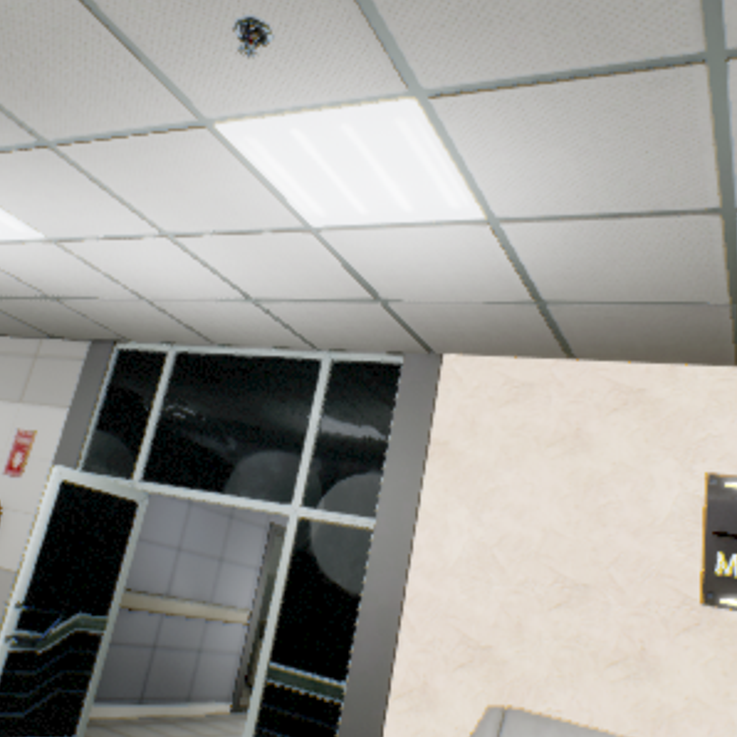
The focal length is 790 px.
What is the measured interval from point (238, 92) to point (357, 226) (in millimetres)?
1178

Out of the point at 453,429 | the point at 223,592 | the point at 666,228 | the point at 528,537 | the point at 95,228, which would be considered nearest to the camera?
the point at 666,228

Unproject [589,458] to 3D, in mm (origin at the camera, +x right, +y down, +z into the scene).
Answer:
(1397, 551, 5263)

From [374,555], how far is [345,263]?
7.02 feet

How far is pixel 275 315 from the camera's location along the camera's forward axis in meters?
5.73

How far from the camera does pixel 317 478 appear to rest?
240 inches

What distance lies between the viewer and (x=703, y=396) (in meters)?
5.11

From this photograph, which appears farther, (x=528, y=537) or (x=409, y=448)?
(x=409, y=448)

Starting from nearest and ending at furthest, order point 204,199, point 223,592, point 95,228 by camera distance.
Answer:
point 204,199 → point 95,228 → point 223,592

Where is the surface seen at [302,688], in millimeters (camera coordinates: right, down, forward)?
(-473, 2163, 5602)

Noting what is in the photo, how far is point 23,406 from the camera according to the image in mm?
7597

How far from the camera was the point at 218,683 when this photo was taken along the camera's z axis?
928cm

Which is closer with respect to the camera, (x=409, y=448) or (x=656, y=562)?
(x=656, y=562)

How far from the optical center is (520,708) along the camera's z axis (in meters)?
4.85

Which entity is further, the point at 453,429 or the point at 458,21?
the point at 453,429

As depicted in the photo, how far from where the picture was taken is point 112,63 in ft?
9.98

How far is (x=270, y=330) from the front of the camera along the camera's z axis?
20.0ft

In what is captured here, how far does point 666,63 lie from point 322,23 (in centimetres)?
114

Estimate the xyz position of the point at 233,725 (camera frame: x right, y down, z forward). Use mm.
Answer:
(-1475, 3769, 8711)

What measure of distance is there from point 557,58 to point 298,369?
418cm

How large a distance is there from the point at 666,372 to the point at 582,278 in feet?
4.51

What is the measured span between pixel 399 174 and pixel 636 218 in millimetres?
1062

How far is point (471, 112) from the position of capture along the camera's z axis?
298 cm
